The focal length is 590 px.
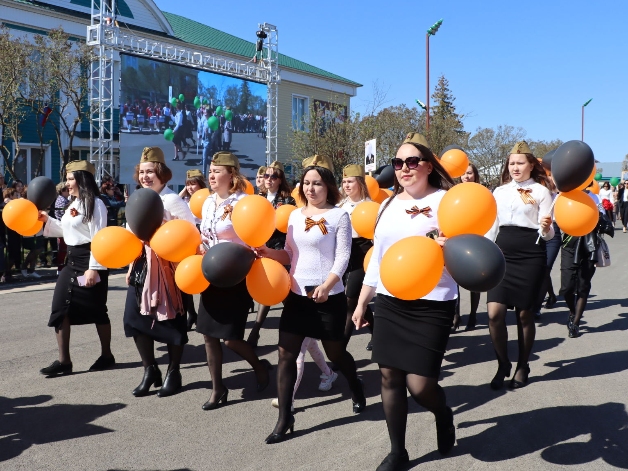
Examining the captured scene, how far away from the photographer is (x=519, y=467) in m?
3.61

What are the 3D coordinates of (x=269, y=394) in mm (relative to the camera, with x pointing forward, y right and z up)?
(5008, -377, -1357)

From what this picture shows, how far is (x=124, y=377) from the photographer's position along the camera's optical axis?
5.36 m

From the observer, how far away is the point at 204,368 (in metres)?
5.72

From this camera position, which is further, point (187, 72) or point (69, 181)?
point (187, 72)

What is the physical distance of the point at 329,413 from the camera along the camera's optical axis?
14.9ft

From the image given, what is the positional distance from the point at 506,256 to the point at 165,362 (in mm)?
3542

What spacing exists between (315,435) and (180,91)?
2004 cm

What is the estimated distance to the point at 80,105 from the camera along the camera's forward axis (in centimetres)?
2040

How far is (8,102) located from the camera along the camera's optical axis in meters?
17.7

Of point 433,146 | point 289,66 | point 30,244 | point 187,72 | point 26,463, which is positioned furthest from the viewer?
point 289,66

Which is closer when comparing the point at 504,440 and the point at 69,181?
the point at 504,440

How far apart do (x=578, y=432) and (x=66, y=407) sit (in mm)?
3816

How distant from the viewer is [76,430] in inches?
164

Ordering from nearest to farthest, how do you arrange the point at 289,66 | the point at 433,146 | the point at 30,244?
the point at 30,244, the point at 433,146, the point at 289,66

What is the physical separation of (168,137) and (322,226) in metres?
19.4

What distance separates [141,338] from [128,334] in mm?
106

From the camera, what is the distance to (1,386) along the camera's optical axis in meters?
5.05

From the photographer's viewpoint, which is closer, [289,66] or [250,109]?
[250,109]

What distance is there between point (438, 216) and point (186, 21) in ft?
101

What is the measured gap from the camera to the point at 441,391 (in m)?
3.65

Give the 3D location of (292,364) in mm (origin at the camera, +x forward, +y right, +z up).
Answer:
(4045, -147, -890)

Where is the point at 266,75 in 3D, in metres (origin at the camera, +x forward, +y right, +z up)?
(24.20, -1.95, 6.55)
